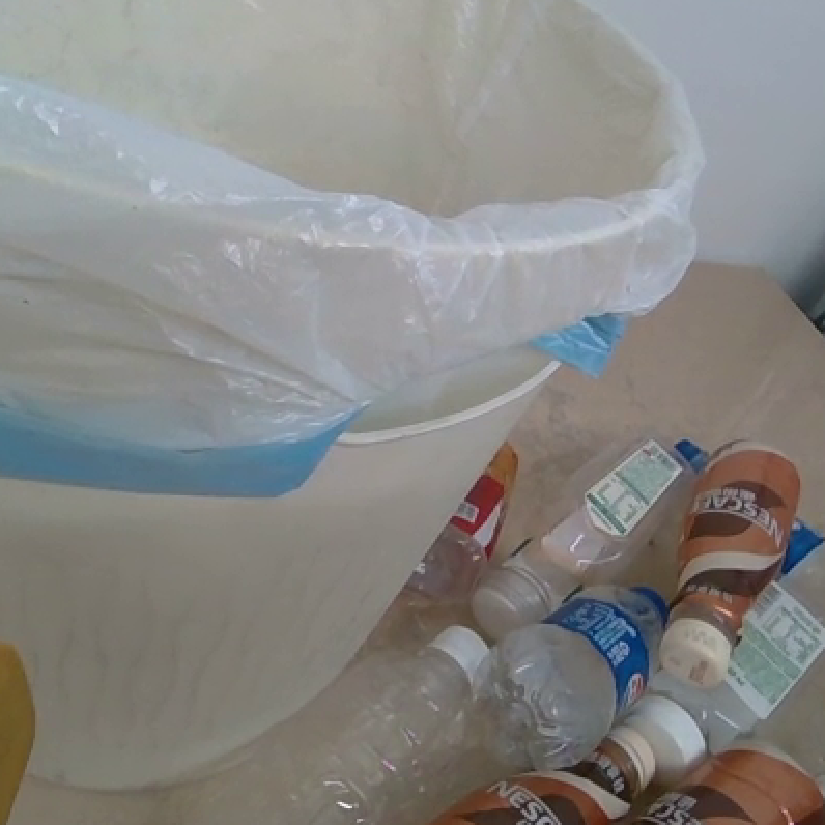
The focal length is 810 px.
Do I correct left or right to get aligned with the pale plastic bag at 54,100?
Left

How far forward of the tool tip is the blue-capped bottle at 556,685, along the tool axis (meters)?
Approx. 0.195 meters

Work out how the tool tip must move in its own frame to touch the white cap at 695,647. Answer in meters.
Right 0.133 meters / down 0.219 meters / forward 0.225 meters

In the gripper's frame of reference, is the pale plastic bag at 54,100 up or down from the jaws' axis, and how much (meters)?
Up 0.056 meters

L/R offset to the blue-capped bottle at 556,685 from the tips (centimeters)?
Right 6.1 centimeters

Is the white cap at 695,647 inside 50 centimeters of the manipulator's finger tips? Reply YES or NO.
YES

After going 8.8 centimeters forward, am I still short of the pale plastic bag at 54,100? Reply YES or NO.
NO

